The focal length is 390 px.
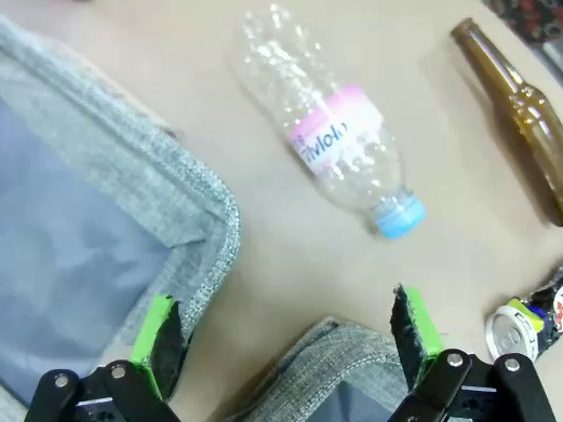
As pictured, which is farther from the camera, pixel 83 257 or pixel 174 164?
pixel 83 257

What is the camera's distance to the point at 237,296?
25.7cm

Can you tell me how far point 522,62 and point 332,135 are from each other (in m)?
0.251

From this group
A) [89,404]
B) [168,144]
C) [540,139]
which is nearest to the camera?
[89,404]

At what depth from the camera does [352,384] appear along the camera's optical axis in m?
0.256

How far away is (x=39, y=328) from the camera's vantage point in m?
0.225

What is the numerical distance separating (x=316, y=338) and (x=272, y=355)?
0.032m

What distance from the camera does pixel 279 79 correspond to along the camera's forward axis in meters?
0.274

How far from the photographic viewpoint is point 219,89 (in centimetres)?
26.7

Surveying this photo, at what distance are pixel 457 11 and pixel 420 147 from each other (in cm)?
15.0

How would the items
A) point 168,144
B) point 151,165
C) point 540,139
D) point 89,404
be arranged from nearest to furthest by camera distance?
point 89,404 → point 168,144 → point 151,165 → point 540,139

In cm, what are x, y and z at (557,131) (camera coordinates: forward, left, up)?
(26.2, -22.4, 6.5)

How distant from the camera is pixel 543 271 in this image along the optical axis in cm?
30.2

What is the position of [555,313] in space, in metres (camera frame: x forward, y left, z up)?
(0.251, -0.216, -0.080)

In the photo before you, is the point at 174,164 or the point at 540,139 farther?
the point at 540,139

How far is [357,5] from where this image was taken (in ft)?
0.961

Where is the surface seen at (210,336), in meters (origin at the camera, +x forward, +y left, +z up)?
(0.251, 0.047, -0.083)

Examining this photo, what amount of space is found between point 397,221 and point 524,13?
1015 mm

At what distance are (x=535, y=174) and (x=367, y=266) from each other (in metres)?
0.189

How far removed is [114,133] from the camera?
0.749 ft

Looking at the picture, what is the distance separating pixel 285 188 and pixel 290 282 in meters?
0.064

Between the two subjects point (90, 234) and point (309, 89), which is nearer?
point (90, 234)

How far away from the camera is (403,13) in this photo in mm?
300
